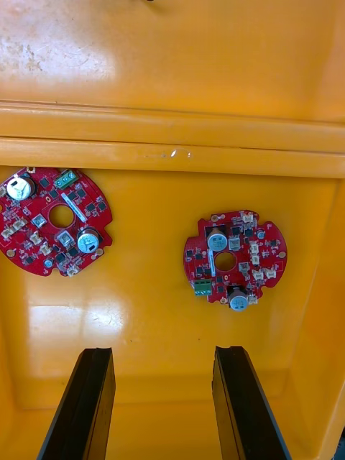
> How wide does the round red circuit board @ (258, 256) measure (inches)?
3.5 inches
